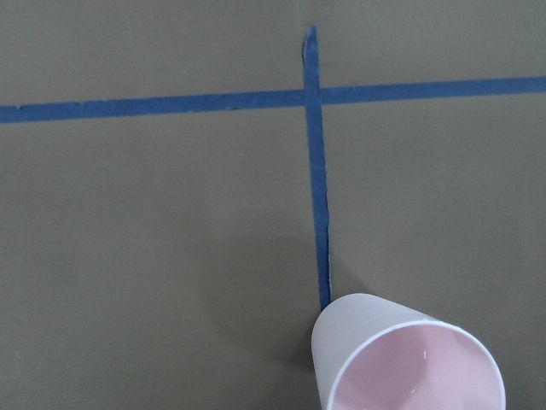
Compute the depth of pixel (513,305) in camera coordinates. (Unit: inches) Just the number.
9.5
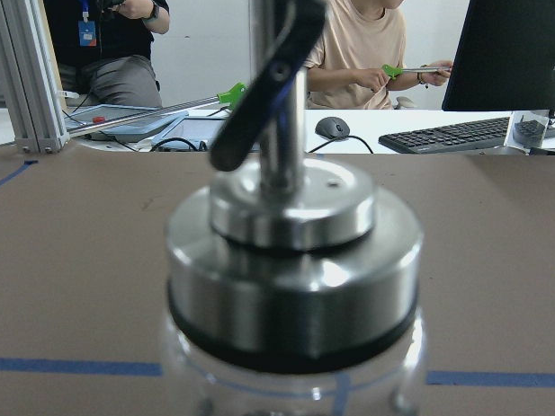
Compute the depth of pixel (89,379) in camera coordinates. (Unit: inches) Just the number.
9.8
